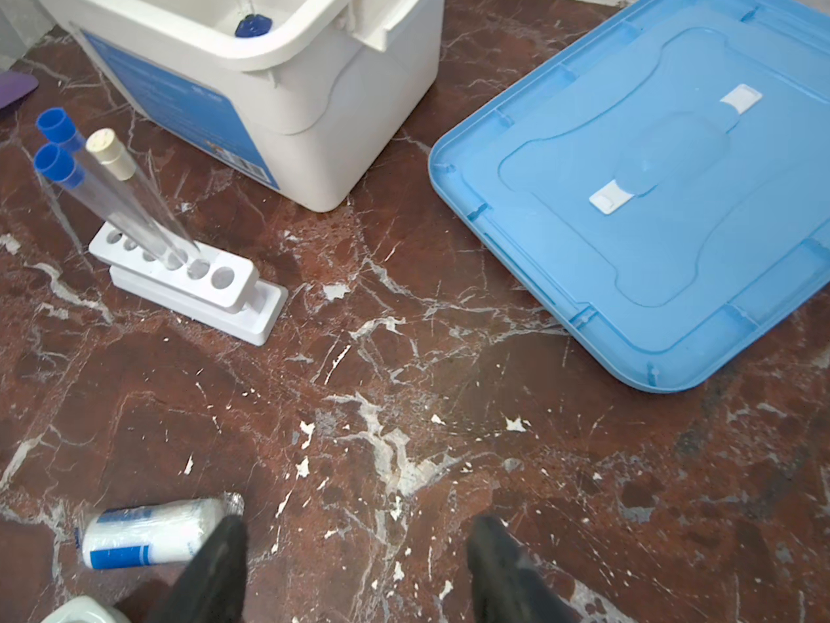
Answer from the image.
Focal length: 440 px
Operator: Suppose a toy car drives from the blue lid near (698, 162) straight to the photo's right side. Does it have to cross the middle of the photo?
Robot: no
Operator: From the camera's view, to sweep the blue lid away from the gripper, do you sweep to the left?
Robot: no
